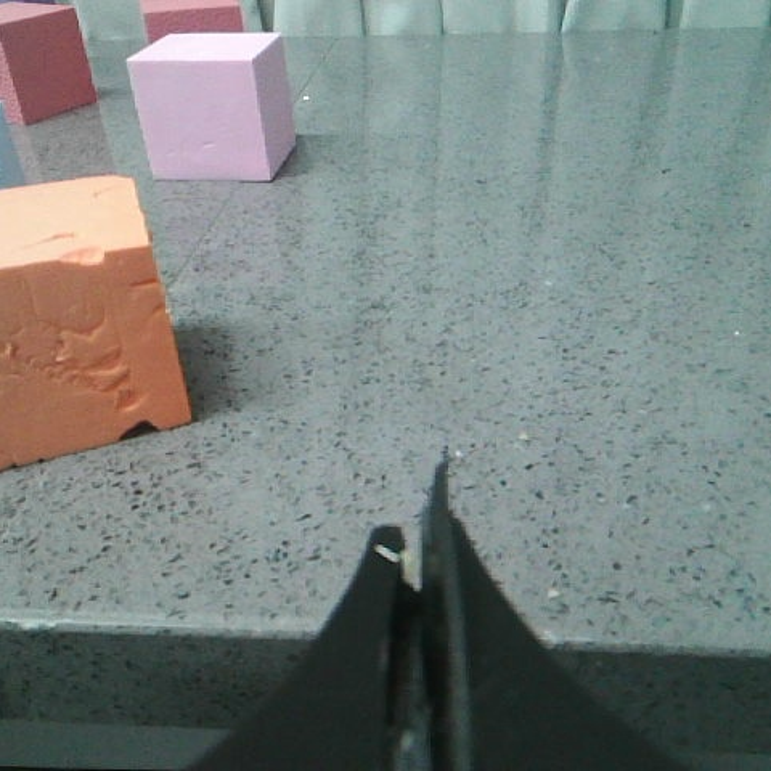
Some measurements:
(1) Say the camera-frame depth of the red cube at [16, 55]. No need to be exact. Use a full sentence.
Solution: Judging by eye, the red cube at [16, 55] is 488 mm from the camera.
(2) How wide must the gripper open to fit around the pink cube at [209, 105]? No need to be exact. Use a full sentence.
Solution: The width across the pink cube at [209, 105] works out to 84 mm.
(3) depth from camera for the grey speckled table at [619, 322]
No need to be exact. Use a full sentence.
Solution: The grey speckled table has a depth from the camera of 281 mm.
